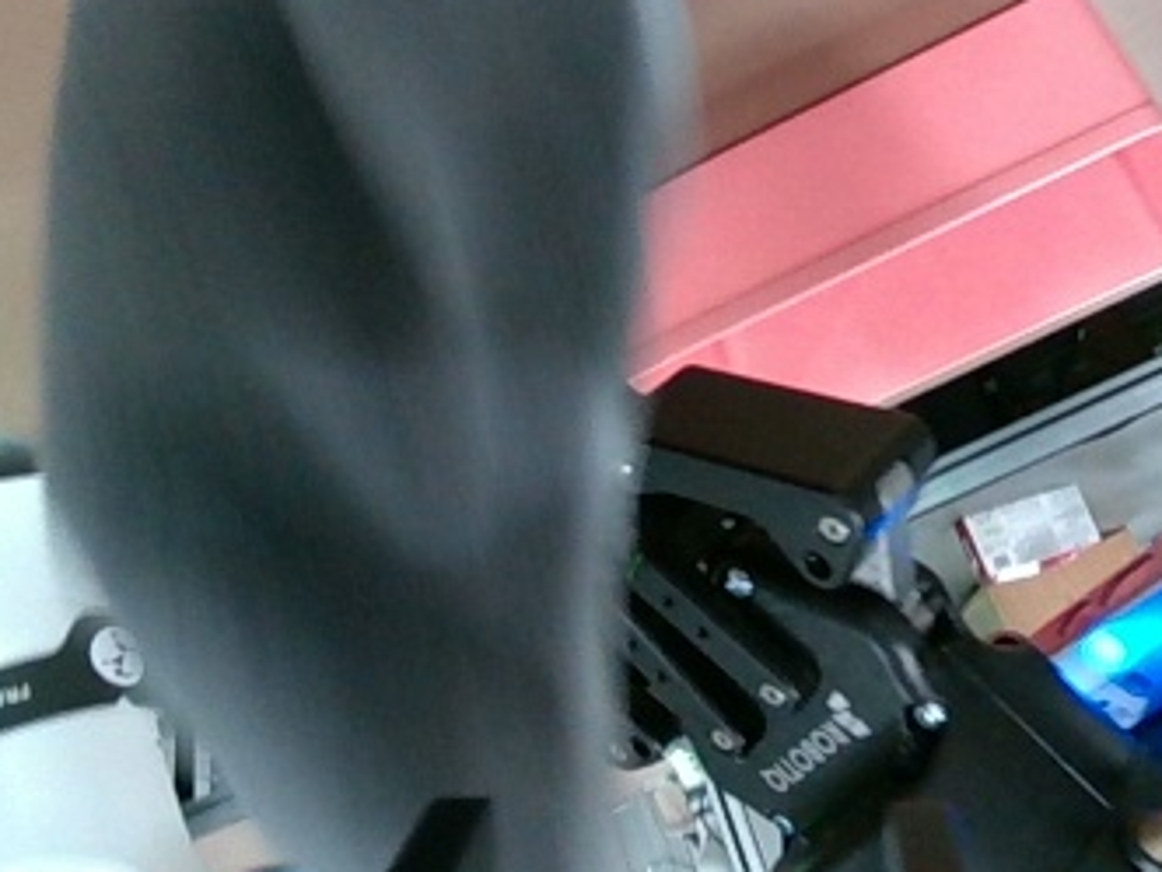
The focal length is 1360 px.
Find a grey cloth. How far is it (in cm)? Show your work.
Position in the image: (383, 47)
Edges: (53, 184), (636, 252)
Apparent span = √((636 - 53)² + (252 - 184)²) = 587 px
True span ≈ 9.2 cm
Depth = focal length × true span / apparent span = 1360 × 9.2 / 587 = 21.3 cm
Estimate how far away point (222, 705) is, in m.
0.207
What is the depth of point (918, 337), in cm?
98.4
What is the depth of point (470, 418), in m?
0.195
